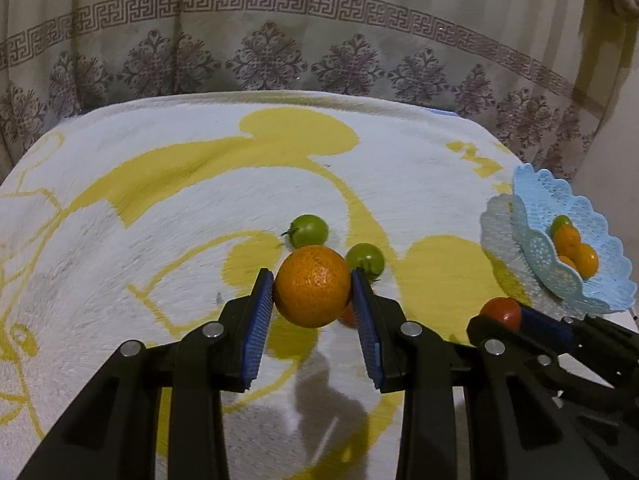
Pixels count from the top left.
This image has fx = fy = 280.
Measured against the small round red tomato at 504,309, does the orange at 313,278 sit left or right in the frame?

left

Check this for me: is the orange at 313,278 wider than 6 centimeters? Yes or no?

no

